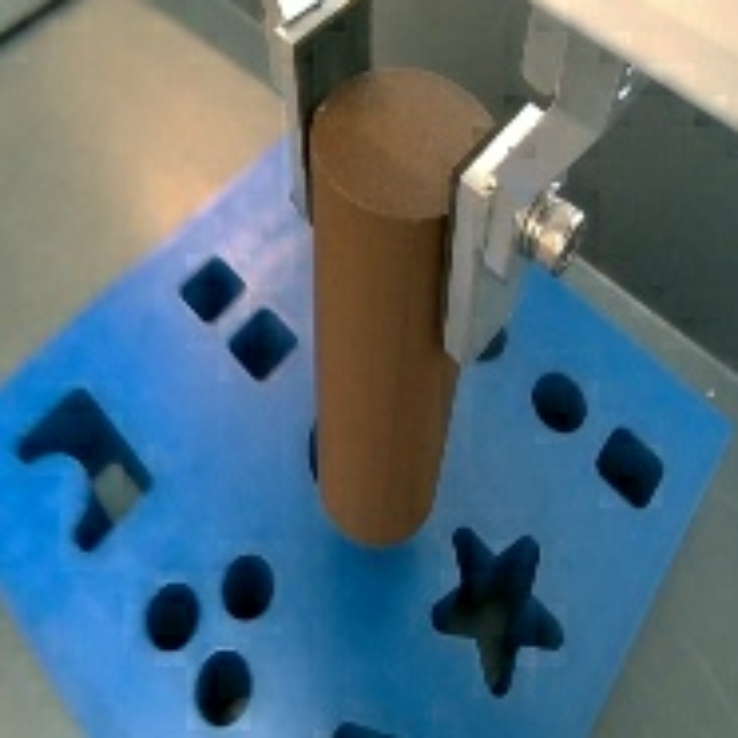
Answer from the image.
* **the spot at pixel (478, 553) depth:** 0.236 m
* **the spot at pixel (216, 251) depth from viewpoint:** 0.286 m
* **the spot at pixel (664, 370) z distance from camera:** 0.269 m
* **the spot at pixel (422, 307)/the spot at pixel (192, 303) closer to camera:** the spot at pixel (422, 307)
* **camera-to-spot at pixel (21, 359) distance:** 0.316 m
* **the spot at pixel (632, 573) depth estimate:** 0.228 m
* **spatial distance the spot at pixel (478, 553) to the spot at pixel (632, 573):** 0.057 m
